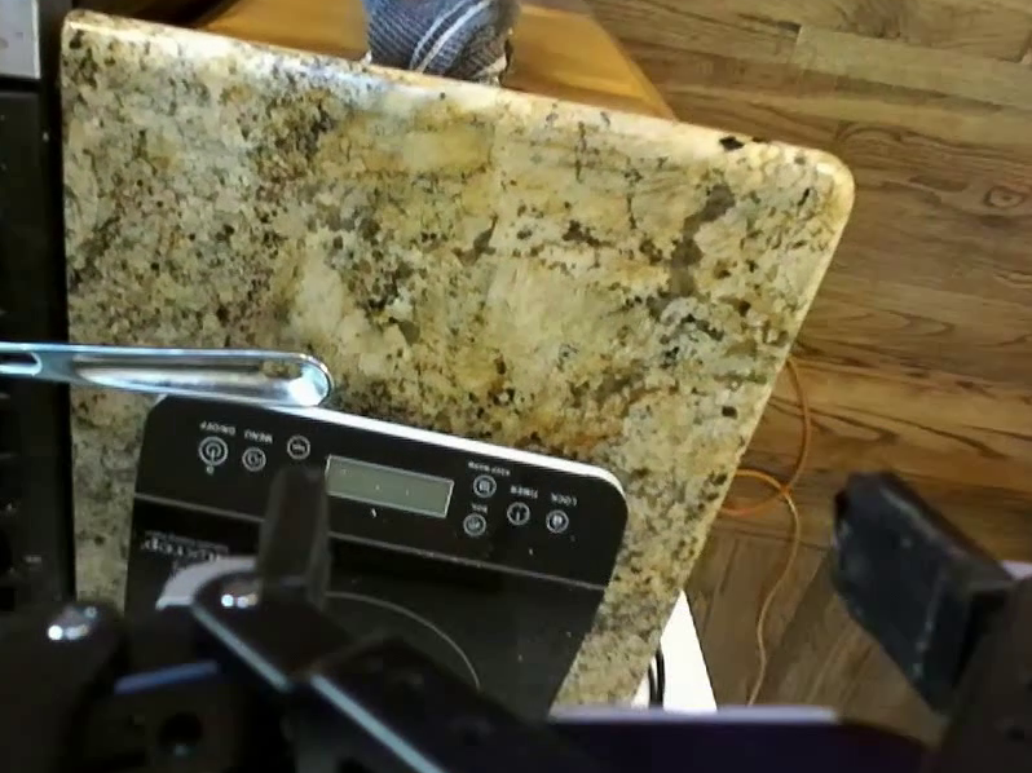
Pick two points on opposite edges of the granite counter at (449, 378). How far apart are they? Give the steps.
True span ≈ 42.3 cm
Opposite edges: (69, 305), (751, 436)
Apparent span = √((751 - 69)² + (436 - 305)²) = 694 px
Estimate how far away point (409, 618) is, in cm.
60.6
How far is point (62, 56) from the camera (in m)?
0.485
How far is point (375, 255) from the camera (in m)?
0.537
